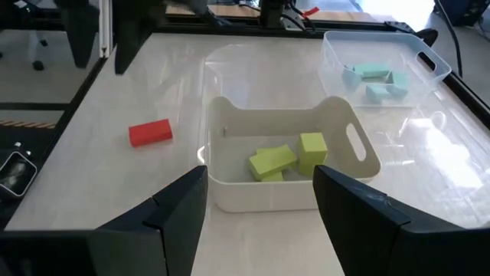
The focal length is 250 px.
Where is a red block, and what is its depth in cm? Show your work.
Pixel: (150, 133)
Opposite edges: (130, 137), (170, 128)
Size in the image = sqrt((170 - 130)^2 + (137 - 128)^2) = 41 px
Physical size: about 5.9 cm
Distance = focal length * physical size / size in the image = 250 * 5.9 / 41 = 36.0 cm
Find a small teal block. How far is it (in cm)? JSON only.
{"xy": [377, 92], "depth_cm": 43.4}
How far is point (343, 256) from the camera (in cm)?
8.5
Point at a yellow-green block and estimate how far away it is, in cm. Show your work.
Pixel: (271, 161)
Opposite edges: (251, 170), (293, 152)
Size in the image = sqrt((293 - 251)^2 + (170 - 152)^2) = 46 px
Physical size: about 6.4 cm
Distance = focal length * physical size / size in the image = 250 * 6.4 / 46 = 34.8 cm
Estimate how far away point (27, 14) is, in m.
0.572
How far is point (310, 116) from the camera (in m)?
0.371
